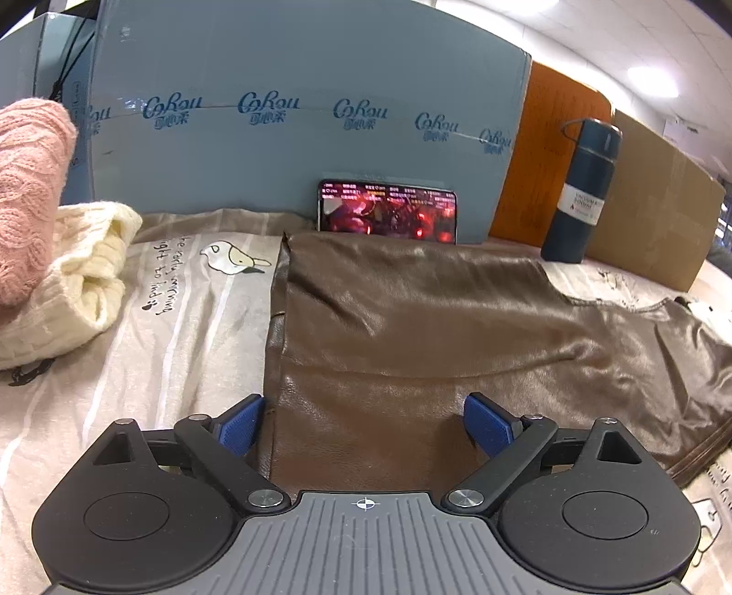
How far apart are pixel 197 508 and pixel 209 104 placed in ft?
0.961

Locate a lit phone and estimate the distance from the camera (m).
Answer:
(389, 213), 0.332 m

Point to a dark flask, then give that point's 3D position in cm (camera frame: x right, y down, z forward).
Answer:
(581, 192), at (28.4, -16.2, 36.8)

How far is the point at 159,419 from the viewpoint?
0.132 metres

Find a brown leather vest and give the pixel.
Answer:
(412, 330)

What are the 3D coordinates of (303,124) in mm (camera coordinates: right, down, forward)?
(-58, -170, 268)

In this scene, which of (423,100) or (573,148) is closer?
(423,100)

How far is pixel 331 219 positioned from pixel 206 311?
0.156 meters

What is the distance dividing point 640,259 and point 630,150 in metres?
0.222

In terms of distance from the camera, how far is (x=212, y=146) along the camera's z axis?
247 mm

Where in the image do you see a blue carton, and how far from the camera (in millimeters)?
(298, 115), 261 millimeters

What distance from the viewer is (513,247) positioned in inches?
17.59

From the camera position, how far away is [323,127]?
275mm

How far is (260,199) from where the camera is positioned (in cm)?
29.4

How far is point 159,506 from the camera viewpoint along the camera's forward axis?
0.167 feet

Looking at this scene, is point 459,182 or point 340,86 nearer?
point 340,86

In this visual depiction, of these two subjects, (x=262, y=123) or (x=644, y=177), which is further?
(x=644, y=177)

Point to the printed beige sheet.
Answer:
[183, 330]

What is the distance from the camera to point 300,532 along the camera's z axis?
0.051 meters

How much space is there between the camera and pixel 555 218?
1.362 ft

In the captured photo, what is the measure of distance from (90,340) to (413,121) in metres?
0.332

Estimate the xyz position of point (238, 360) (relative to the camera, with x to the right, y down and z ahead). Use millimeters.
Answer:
(-71, 25, 176)
